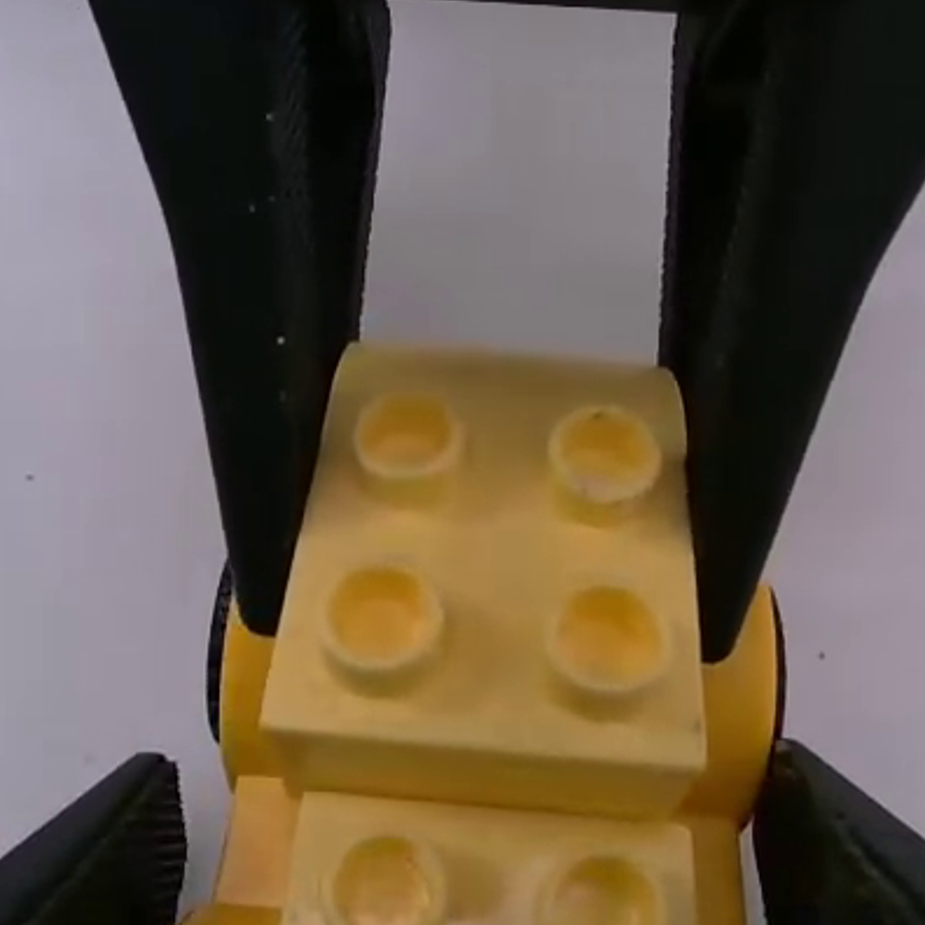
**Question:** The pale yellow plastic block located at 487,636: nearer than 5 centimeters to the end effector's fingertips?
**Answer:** Yes

